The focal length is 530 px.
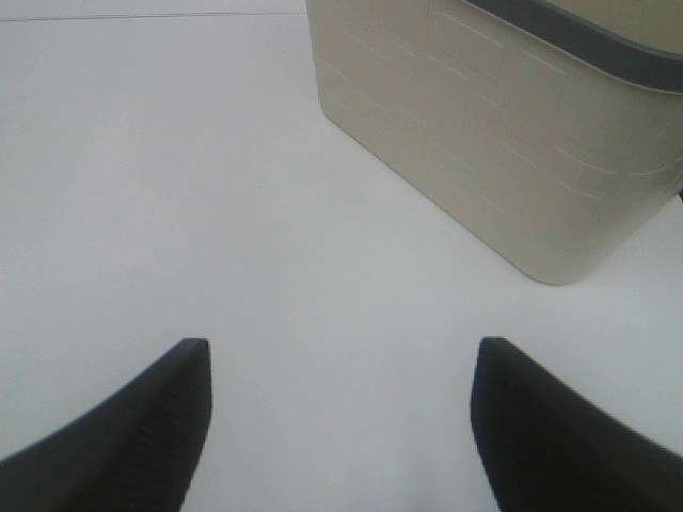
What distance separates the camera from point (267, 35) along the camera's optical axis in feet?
2.183

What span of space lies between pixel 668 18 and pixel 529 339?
10.85 inches

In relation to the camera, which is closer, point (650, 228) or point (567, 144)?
point (567, 144)

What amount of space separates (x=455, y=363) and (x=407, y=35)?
9.17 inches

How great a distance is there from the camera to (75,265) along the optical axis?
44.0 centimetres

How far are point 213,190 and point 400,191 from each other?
0.172 meters

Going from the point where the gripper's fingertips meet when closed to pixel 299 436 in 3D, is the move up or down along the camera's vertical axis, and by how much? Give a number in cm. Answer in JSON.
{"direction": "down", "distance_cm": 9.8}

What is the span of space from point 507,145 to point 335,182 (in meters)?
0.183

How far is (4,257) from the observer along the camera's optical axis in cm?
44.7

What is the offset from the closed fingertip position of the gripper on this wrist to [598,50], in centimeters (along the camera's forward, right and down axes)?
(14.4, 12.6, -12.3)

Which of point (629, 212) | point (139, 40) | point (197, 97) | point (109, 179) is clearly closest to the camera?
point (629, 212)

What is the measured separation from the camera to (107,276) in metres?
0.432

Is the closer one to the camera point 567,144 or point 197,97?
point 567,144

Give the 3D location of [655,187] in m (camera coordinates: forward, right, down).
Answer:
(0.340, 0.198, -0.032)

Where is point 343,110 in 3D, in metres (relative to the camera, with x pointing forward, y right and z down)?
(0.517, 0.001, -0.123)

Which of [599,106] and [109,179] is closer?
[599,106]

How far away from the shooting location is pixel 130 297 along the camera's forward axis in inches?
16.49

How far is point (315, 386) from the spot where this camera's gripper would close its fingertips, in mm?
259

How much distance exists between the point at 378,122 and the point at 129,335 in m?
0.270

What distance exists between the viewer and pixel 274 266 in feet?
1.432

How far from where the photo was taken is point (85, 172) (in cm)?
51.2

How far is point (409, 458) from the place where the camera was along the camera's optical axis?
33.7 cm

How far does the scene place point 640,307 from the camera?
1.329ft

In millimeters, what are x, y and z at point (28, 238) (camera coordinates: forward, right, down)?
(460, -267, 1)

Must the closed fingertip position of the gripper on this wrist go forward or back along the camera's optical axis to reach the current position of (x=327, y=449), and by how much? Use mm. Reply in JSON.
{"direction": "forward", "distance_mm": 221}

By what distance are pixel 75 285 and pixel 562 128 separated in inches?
14.66

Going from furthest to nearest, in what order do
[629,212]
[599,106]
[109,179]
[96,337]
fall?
[109,179] > [96,337] > [629,212] > [599,106]
